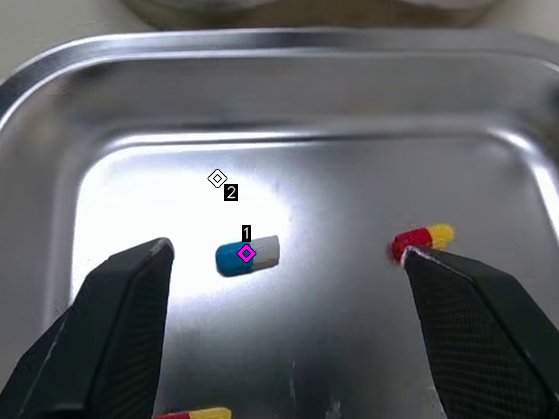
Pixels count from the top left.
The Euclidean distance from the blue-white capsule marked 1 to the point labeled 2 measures 2.8 cm.
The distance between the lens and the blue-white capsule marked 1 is 14.0 cm.
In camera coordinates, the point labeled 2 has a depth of 15.1 cm.
